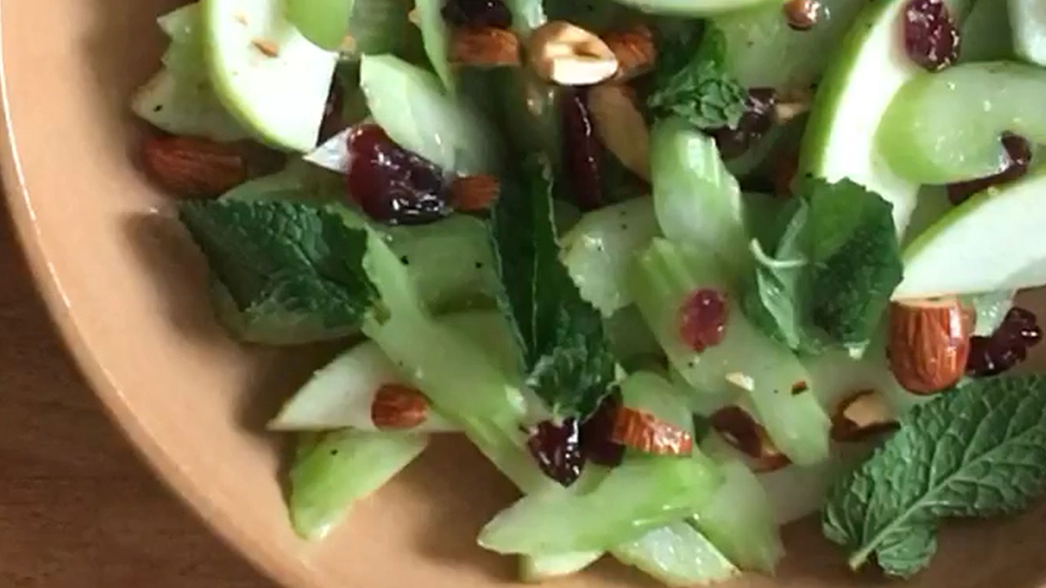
- Estimate how far from the lens the mint sprig @ [957, 466] is. Give it in cm. Roughly is fine.
- About 50 centimeters.
- Estimate how far from the lens the dark red dried cranberry @ [581, 151] is. Give it in cm. Roughly is fine.
- About 50 centimeters.
- Estimate how far from the lens the pale green celery piece @ [982, 117] is. Give it in cm. Roughly is fine.
- About 50 centimeters.
- Estimate how far from the lens pixel [66, 121] is. Give it in cm. Roughly is fine.
- About 49 centimeters.
- Estimate how far from the lens pixel [455, 492] is. Give it in cm. Roughly is fine.
- About 51 centimeters.
- Estimate how far from the lens pixel [91, 226] is. Give it in cm. Roughly is fine.
- About 49 centimeters.
